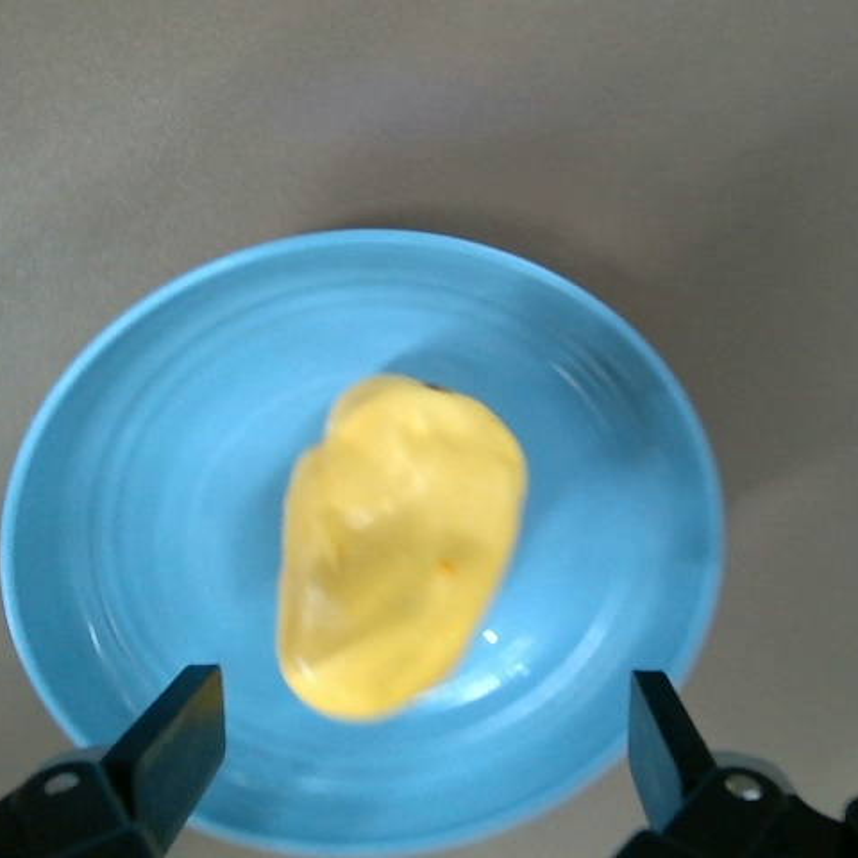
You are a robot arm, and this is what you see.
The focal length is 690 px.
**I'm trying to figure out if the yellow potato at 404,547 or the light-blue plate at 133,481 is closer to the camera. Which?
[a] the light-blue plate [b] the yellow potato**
[b] the yellow potato

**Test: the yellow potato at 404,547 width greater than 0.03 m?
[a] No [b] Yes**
[b] Yes

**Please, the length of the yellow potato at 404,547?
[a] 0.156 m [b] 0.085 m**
[b] 0.085 m

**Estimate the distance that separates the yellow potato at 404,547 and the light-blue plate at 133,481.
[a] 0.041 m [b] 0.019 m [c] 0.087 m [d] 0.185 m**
[c] 0.087 m

